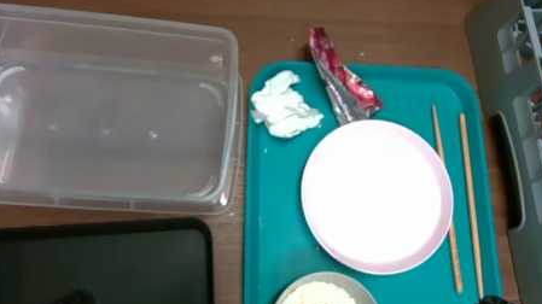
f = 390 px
The width of the plate at 378,196 is 7.3 in.
In this image, the depth of the teal tray at 268,256 is roughly 18.1 in.
